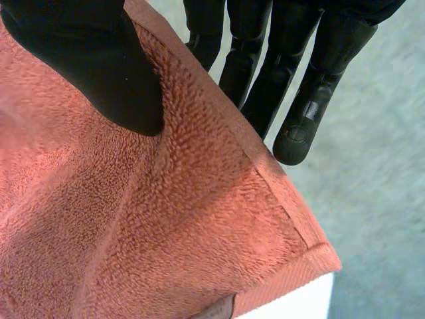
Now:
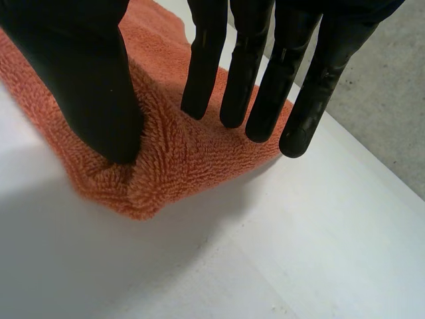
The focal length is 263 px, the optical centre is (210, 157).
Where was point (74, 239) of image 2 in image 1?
out of view
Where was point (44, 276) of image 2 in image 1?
out of view
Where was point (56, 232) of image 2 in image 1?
out of view
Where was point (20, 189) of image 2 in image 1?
out of view
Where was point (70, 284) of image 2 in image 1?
out of view
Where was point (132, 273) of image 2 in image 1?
out of view
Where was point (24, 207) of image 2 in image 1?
out of view
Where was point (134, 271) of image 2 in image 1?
out of view
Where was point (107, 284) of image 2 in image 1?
out of view
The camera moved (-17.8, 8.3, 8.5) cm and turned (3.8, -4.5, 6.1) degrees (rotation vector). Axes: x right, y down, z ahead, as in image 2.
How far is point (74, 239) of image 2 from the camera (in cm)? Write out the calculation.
Same point in image 1: out of view, so can't triangulate
Depth ≈ 18.4 cm
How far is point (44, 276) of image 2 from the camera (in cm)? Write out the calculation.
Same point in image 1: out of view, so can't triangulate
Depth ≈ 16.5 cm
